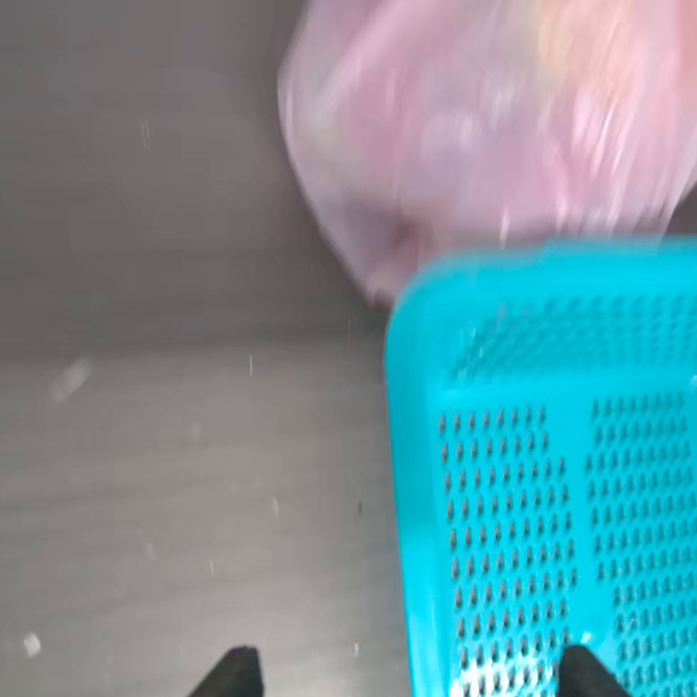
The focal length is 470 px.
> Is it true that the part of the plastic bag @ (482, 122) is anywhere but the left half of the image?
Yes
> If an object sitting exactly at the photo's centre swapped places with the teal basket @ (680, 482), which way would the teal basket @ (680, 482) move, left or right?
Left
